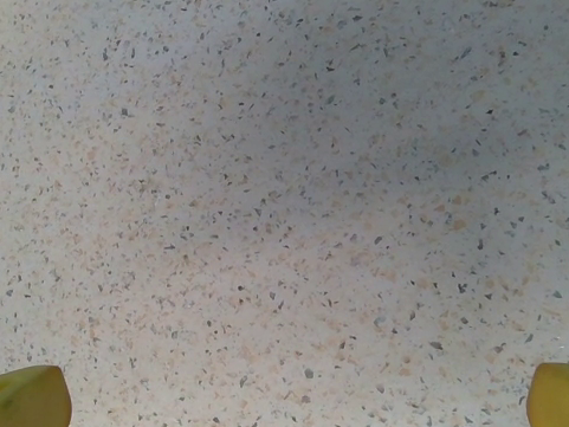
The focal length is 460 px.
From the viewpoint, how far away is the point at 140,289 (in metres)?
0.210

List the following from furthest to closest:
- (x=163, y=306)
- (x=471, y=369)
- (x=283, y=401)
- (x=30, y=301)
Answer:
(x=30, y=301) > (x=163, y=306) > (x=283, y=401) > (x=471, y=369)

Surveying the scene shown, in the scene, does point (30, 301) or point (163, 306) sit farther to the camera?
point (30, 301)

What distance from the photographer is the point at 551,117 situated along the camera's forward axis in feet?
0.522

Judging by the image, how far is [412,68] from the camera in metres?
0.176

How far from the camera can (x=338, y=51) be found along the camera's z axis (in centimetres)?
18.6

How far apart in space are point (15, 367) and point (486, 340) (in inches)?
8.64

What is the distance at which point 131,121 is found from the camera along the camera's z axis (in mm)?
217

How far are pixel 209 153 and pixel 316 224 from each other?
5.7 centimetres

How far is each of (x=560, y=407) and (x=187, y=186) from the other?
0.526ft

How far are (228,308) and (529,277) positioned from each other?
4.55 inches

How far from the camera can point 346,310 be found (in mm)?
178

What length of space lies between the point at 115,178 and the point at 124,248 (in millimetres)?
34

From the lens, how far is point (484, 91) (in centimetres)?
16.7

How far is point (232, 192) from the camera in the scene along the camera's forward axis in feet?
0.648

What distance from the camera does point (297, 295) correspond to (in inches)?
7.29

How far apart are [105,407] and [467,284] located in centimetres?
16.8

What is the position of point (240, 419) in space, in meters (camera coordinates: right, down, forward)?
(-0.018, 0.085, 0.190)

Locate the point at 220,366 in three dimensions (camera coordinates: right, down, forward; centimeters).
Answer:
(-2.7, 6.4, 19.4)

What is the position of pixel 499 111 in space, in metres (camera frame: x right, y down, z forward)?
(0.077, -0.037, 0.165)

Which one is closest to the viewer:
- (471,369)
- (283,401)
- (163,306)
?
(471,369)

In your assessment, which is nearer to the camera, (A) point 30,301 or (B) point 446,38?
(B) point 446,38

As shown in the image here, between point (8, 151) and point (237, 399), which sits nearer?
point (237, 399)
